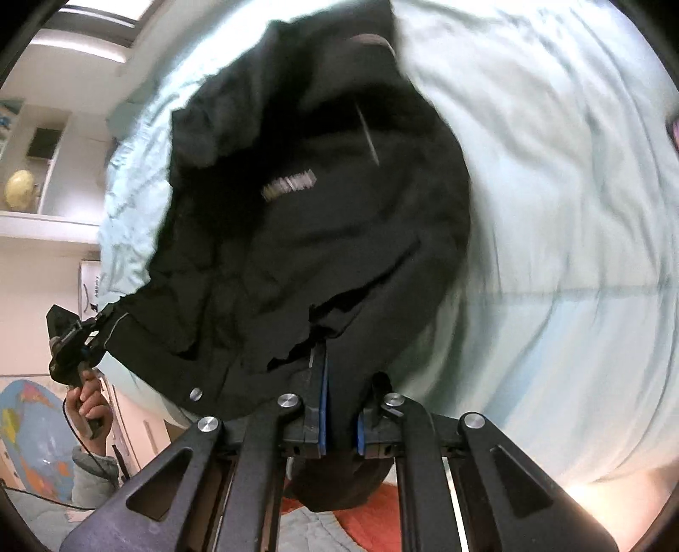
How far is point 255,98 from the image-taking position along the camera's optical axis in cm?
21.3

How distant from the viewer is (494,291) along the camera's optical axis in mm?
176

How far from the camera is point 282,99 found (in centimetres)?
22.0

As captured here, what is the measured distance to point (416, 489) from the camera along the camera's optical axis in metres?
0.046

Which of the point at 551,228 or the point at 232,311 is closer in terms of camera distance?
the point at 551,228

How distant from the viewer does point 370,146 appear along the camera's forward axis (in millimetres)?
207

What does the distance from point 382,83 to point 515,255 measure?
190 millimetres

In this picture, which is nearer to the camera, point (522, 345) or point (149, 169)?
point (522, 345)

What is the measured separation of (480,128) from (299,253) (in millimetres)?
196

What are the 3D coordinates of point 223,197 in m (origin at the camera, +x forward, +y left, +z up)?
(0.283, 0.134, 0.105)

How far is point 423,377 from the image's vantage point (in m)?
0.195

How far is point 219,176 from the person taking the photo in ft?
0.842

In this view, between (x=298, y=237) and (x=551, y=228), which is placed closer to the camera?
(x=551, y=228)

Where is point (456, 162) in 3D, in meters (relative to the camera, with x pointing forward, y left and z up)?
(0.170, -0.095, 0.094)

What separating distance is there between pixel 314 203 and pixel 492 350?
0.659 ft

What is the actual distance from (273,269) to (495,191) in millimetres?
210

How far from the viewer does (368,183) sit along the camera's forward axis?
206 millimetres

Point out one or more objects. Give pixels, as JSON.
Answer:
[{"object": "yellow ball", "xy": [21, 189]}, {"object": "duvet", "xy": [573, 212]}]
